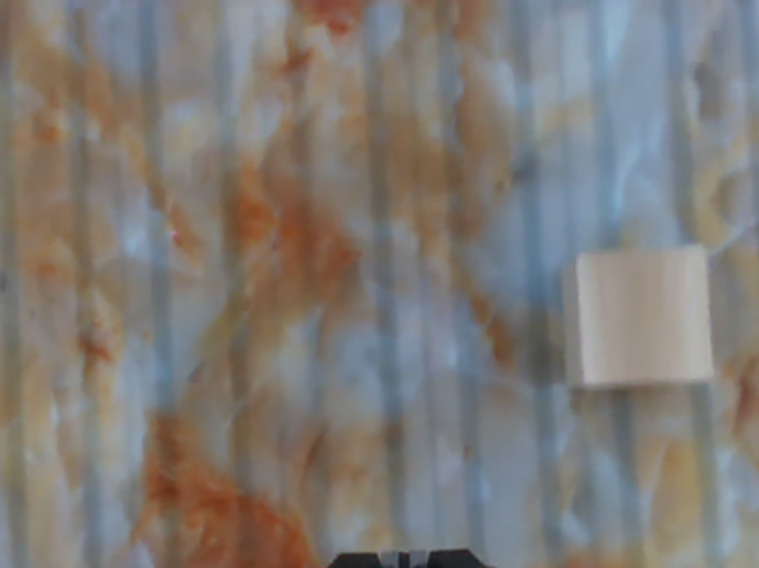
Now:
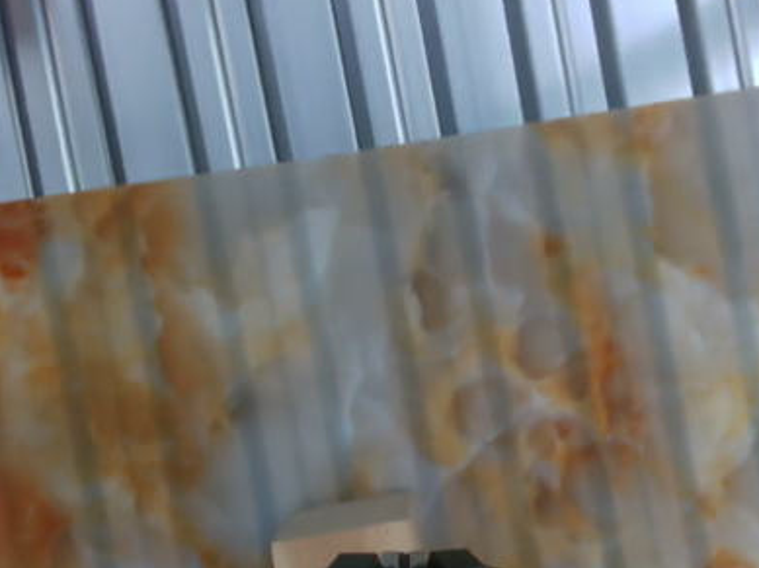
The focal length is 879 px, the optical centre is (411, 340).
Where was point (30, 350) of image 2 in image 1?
[343, 98]
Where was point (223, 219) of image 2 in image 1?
[529, 0]
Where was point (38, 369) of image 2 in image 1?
[347, 116]
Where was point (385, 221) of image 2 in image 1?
[676, 16]
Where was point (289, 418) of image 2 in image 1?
[566, 185]
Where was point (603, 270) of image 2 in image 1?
out of view
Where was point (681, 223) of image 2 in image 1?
out of view
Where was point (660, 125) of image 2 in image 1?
out of view
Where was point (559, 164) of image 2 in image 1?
out of view
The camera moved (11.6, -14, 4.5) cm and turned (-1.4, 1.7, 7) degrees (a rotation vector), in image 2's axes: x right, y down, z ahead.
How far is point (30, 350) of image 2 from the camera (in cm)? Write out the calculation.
In image 1: (343, 98)
Lens distortion: small
With the camera's turn undone = (343, 98) rotated by (1.4, -1.7, -7) degrees = (286, 86)
Parallax in y = 86 - 350 = -264 px
Pixels from centre = 86 - 340 = -254 px
Depth = (focal length * move down - pixels from centre * move ahead) / parallax = (879 * (-14) - (-254) * 4.5) / (-264) = (-12306 - (-1143)) / (-264) = -11163 / (-264) = 42.3 cm
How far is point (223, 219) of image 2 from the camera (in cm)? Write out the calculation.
In image 1: (529, 0)
Lens distortion: small
With the camera's turn undone = (529, 0) rotated by (1.4, -1.7, -7) degrees = (460, -34)
Parallax in y = -34 - 219 = -253 px
Pixels from centre = -34 - 340 = -374 px
Depth = (focal length * move down - pixels from centre * move ahead) / parallax = (879 * (-14) - (-374) * 4.5) / (-253) = (-12306 - (-1683)) / (-253) = -10623 / (-253) = 42.0 cm
